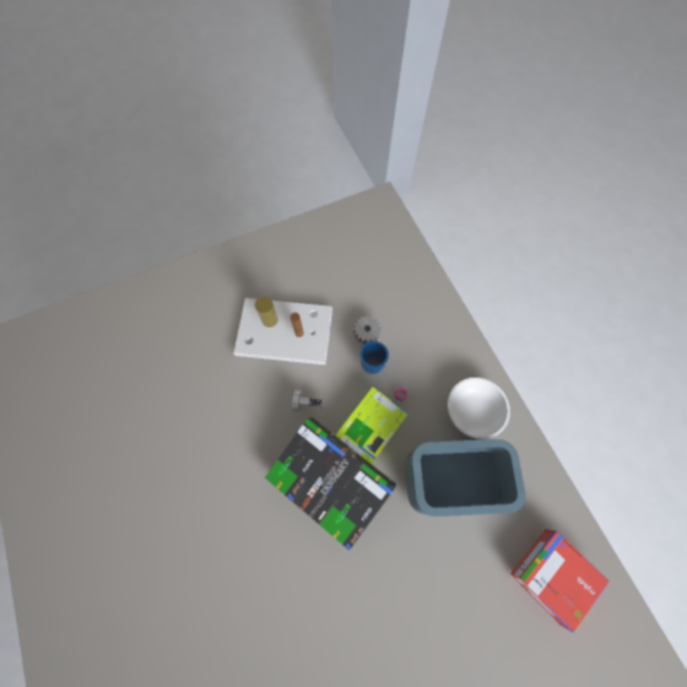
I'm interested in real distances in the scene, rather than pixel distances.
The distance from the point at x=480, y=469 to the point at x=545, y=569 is 13 centimetres.
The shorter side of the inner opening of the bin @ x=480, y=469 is 6 centimetres.
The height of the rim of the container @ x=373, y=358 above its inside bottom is 3 centimetres.
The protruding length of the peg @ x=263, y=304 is 5 centimetres.
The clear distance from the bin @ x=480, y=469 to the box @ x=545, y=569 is 6 centimetres.
